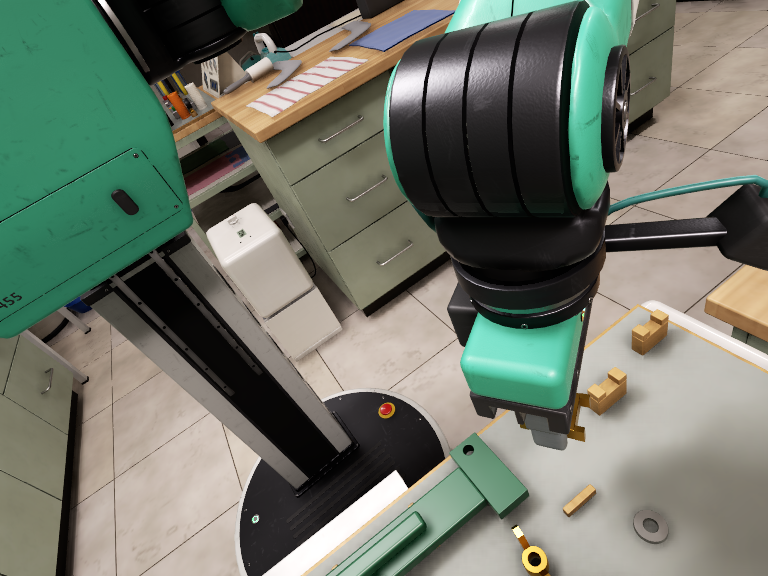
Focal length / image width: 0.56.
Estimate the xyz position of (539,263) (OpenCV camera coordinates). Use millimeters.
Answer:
(64, -10, 181)

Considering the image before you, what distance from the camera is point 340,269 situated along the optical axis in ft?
5.35

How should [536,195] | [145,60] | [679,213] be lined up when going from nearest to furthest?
[536,195] → [145,60] → [679,213]

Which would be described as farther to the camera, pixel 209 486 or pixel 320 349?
pixel 320 349

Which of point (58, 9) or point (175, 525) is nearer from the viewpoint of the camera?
point (58, 9)

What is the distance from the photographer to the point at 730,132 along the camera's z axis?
1928 mm

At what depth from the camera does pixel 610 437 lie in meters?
0.37

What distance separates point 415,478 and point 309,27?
3.66 m

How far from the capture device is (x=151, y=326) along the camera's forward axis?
731 mm

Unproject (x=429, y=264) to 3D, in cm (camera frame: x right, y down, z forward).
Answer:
(19.9, -10.3, 192.9)

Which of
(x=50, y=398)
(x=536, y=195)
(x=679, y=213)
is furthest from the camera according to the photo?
(x=50, y=398)

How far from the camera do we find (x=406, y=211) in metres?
1.66

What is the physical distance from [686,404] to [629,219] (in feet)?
5.30

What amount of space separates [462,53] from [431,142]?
0.03 m

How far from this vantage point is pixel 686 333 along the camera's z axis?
0.42m

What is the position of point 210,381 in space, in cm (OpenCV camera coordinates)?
(-32.8, 17.7, 83.4)

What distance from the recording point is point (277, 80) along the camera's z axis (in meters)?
1.57

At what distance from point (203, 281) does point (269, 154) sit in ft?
2.48

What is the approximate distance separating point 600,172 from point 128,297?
725mm

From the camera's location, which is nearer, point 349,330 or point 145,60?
point 145,60

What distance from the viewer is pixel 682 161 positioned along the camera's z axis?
1.90 metres

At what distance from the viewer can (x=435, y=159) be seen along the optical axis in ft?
0.51

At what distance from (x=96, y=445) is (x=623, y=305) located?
218.6cm
